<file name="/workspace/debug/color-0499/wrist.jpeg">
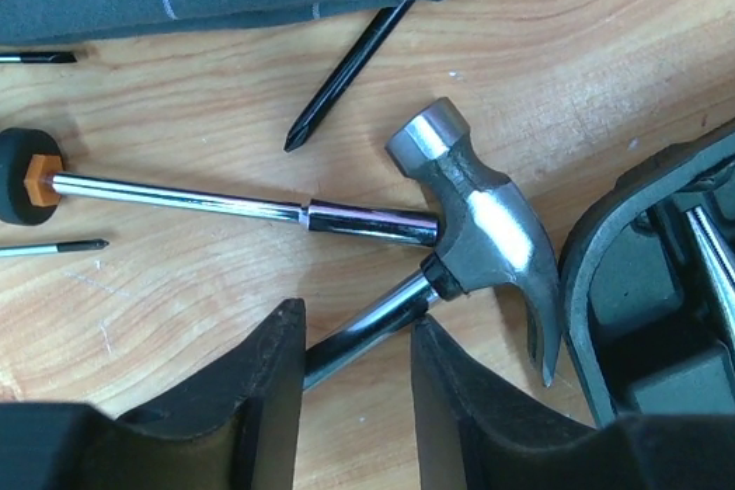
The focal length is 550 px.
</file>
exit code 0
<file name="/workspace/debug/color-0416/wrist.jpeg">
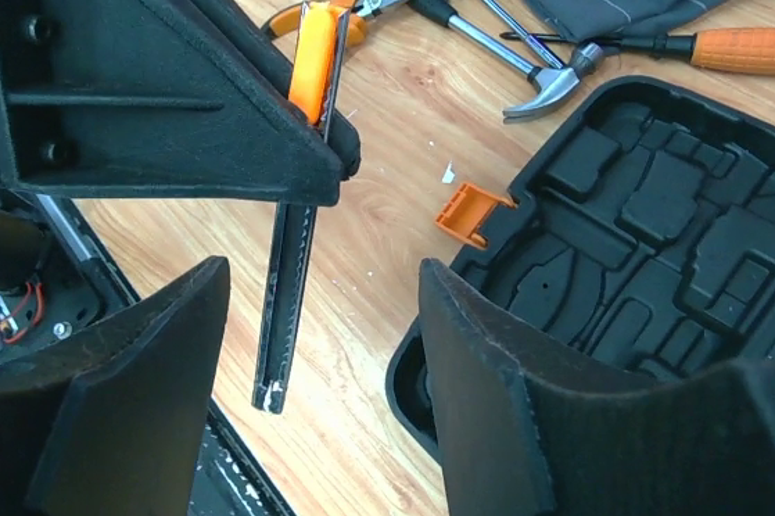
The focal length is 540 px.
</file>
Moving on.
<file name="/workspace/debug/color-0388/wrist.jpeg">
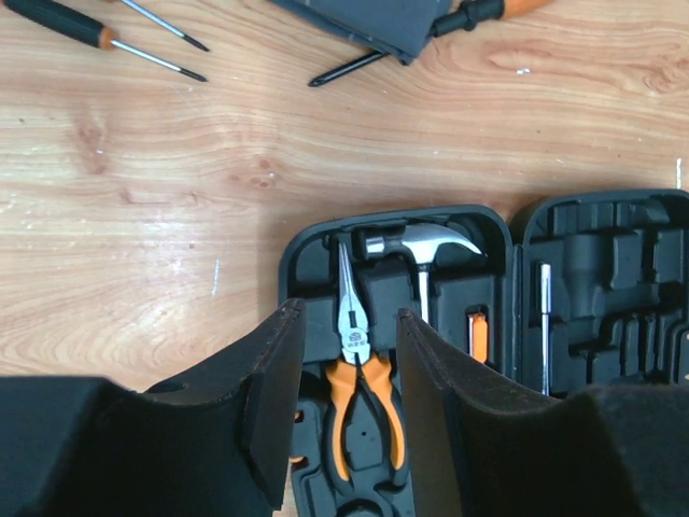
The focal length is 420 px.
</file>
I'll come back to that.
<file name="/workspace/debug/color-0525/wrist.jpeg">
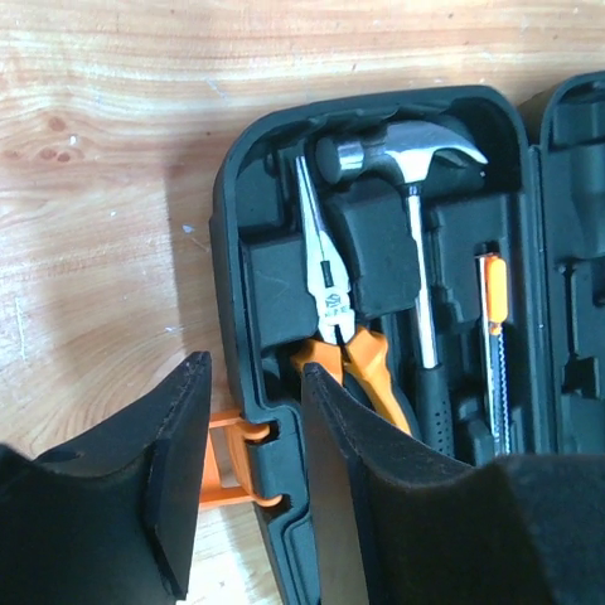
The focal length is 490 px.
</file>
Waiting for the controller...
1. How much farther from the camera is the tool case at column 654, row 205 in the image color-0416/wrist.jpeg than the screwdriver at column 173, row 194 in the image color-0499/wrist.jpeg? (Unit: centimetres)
15.2 cm
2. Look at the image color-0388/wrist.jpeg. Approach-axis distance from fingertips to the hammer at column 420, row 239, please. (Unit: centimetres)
8.9 cm
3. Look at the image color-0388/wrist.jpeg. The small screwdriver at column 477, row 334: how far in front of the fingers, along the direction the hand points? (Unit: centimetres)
5.5 cm
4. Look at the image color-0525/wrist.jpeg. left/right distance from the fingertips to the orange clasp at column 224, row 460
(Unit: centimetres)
1.3 cm left
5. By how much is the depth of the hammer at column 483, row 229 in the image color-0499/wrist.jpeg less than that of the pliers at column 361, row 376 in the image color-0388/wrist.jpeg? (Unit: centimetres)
12.5 cm
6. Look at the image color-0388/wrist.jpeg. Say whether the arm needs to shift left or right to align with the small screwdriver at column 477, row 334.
Right
